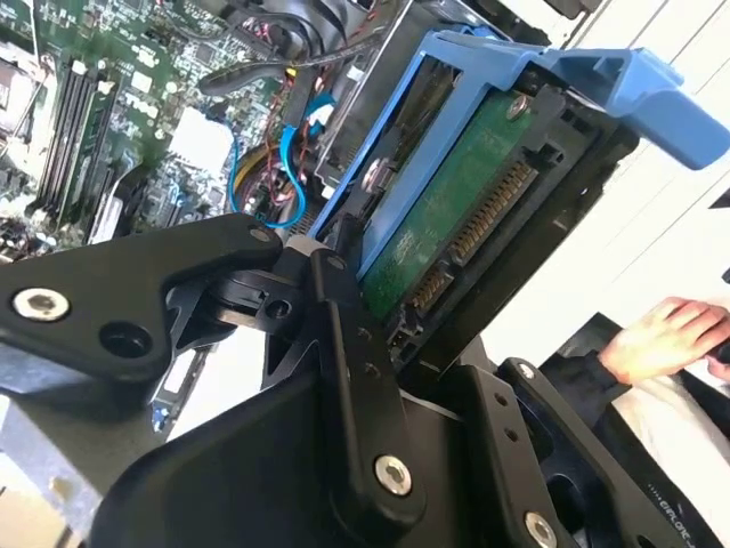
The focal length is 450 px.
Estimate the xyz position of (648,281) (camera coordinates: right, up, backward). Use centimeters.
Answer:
(39.3, -1.3, -61.7)

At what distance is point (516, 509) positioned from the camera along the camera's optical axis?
7.2 centimetres

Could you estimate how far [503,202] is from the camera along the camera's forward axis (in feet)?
0.31

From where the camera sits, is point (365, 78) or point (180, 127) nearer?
point (365, 78)

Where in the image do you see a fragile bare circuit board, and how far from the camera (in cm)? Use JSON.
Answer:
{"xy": [445, 218], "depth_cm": 10.7}

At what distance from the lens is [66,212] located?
1.312ft

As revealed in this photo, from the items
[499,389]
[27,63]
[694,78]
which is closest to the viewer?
[499,389]

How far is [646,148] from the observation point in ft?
1.33

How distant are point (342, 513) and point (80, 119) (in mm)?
401

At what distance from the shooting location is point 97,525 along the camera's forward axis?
51mm

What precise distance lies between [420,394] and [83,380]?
0.08 m

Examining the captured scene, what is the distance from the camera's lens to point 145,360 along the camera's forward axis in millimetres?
66

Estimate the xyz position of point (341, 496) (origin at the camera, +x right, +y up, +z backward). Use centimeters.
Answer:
(-0.3, -3.1, -6.3)

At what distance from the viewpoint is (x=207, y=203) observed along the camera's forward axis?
0.41 metres

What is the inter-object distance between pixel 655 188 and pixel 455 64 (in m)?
0.38

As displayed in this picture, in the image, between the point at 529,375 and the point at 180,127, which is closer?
the point at 529,375

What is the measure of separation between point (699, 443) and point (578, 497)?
809 mm

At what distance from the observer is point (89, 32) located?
34.2 centimetres
